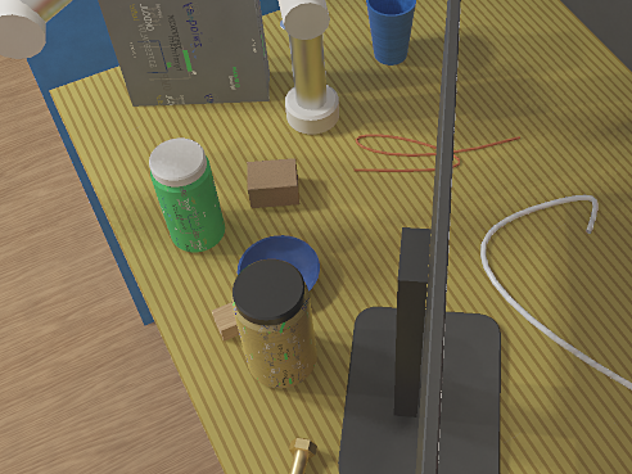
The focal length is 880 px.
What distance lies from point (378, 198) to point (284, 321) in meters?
0.314

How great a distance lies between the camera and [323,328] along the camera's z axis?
1027mm

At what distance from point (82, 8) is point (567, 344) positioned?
895 mm

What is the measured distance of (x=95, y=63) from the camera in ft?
4.835

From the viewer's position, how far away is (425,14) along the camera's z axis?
4.383 ft

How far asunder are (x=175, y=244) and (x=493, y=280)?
0.393m

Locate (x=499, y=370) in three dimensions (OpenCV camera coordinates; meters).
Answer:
(0.205, 0.150, 0.968)

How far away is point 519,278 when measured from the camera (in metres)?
1.050

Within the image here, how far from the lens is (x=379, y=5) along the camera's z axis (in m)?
1.249

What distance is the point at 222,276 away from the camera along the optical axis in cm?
107.8

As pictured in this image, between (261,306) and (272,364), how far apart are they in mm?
90

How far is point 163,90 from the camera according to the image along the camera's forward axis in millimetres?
1229

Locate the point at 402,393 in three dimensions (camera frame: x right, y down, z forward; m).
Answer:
(0.089, 0.162, 0.900)

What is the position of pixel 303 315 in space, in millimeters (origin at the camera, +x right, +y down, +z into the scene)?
(-12, 79, 887)

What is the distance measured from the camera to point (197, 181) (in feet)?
3.289

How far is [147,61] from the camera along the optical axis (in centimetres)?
118.5
